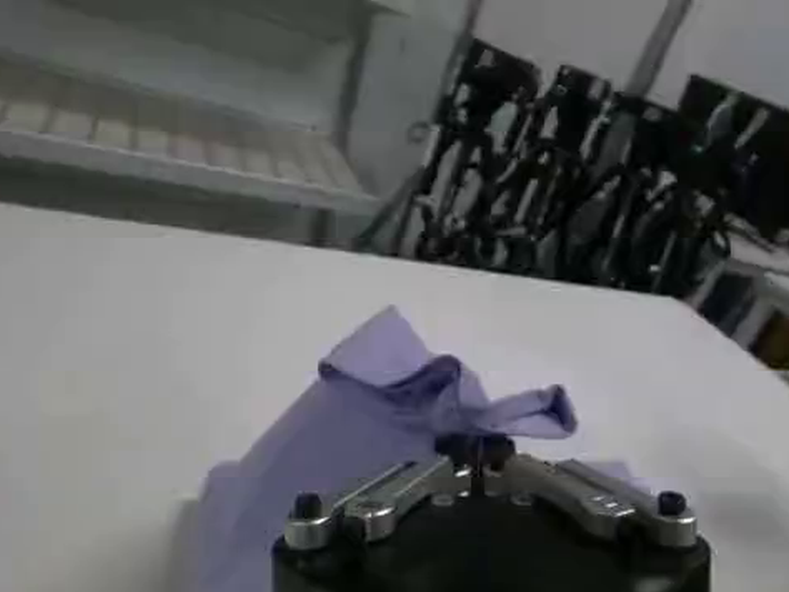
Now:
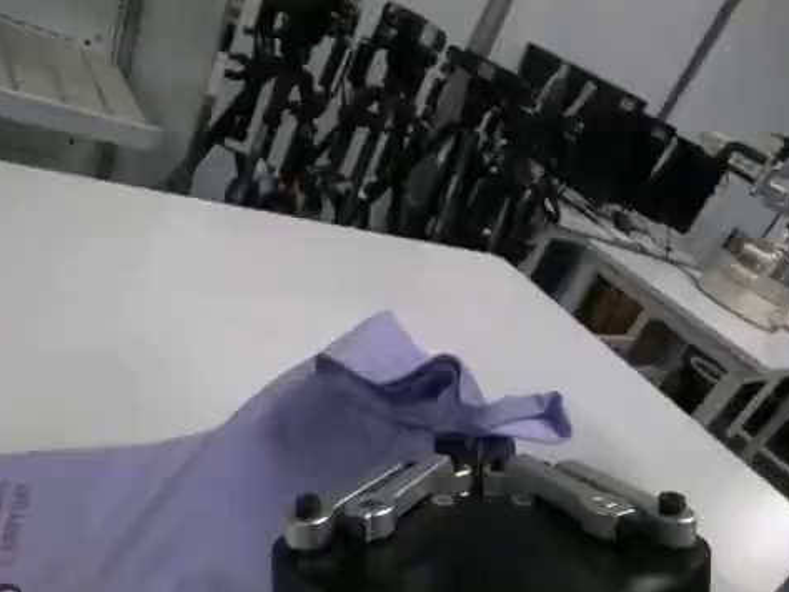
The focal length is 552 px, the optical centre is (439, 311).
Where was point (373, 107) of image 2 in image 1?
[543, 157]
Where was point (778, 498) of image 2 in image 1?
out of view
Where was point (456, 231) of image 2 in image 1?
[622, 269]
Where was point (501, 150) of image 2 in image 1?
[669, 188]
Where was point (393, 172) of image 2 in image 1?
[560, 214]
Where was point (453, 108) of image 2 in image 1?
[619, 151]
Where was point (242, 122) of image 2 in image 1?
[428, 179]
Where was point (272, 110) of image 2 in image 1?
[457, 170]
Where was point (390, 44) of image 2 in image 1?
[561, 101]
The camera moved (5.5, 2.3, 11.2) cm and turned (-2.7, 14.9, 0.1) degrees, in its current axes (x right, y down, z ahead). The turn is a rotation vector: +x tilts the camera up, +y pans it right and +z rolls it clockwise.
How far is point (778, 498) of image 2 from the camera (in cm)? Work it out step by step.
In image 1: out of view, so can't triangulate
Estimated depth ≈ 63.2 cm
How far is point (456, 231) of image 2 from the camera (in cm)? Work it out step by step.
In image 1: (622, 269)
Lens distortion: small
Corrected for the turn = (622, 269) rotated by (2.7, -14.9, -0.1) degrees = (473, 245)
Parallax in x = 473 - 456 = 17 px
Pixels from centre = 473 - 439 = 34 px
Depth = (focal length × move right - pixels from centre × move ahead) / parallax = (552 × 5.5 - 34 × 11.2) / 17 = (3036 - 380.8) / 17 = 2655.2 / 17 = 156.2 cm
